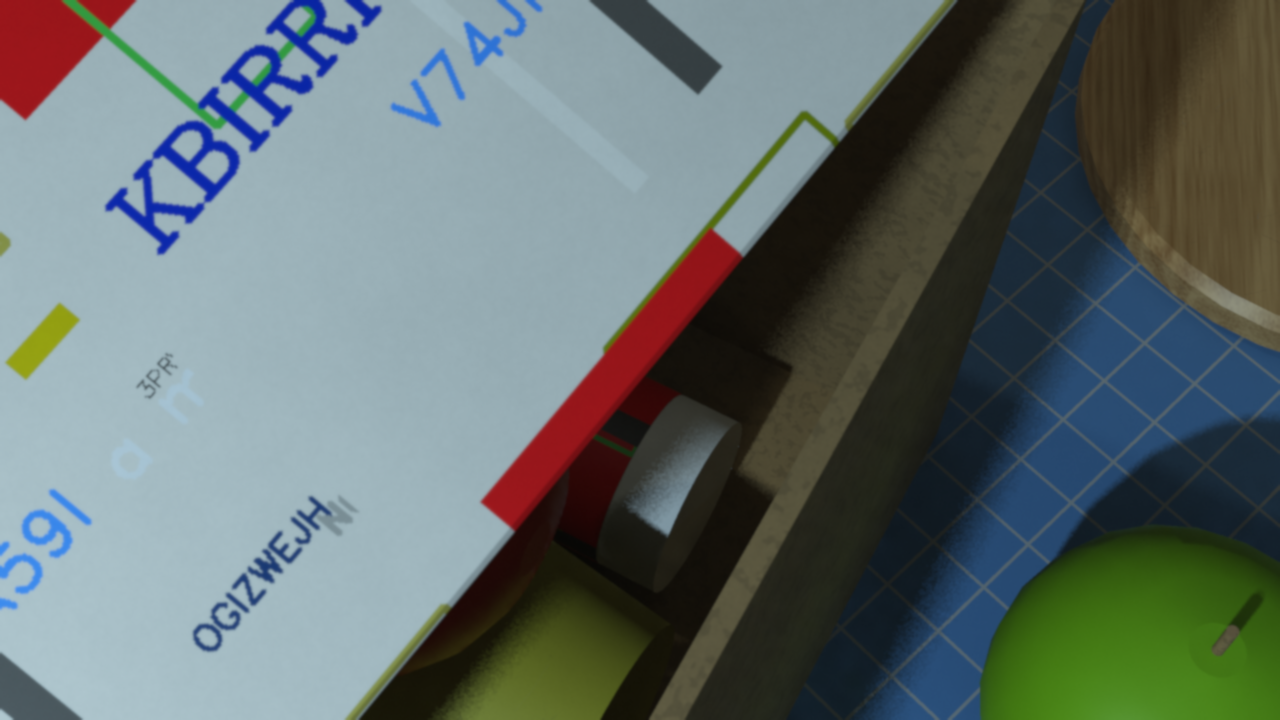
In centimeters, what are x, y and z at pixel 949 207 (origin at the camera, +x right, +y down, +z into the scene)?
(5.1, -2.5, 30.6)

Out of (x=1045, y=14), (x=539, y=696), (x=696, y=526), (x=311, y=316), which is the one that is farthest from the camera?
(x=696, y=526)

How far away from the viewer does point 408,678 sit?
1.186ft

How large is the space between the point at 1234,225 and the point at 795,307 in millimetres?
127

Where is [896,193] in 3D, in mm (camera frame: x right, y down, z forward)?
(55, -35, 398)

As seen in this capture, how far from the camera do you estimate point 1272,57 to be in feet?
1.71

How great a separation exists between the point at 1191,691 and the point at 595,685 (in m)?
0.12

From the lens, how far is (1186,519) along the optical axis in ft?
1.53

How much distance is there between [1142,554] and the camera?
1.276ft

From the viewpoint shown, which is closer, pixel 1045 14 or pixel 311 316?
pixel 311 316

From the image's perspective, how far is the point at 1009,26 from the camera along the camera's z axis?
13.42 inches

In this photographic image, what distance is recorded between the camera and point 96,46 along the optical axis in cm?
23.1

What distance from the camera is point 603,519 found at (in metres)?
0.42

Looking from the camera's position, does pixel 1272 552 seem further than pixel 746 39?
Yes

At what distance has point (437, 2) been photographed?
23.8 cm

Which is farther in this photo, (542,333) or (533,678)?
(533,678)

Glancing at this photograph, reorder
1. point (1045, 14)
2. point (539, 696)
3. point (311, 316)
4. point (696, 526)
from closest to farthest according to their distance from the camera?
point (311, 316) → point (1045, 14) → point (539, 696) → point (696, 526)

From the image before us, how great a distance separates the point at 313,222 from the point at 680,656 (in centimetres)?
23.3

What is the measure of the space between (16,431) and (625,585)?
0.24 m

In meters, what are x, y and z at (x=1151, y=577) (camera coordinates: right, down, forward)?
(0.105, 0.044, 0.383)

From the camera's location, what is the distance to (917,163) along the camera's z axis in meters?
0.39

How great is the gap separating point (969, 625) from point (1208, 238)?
12.5 centimetres
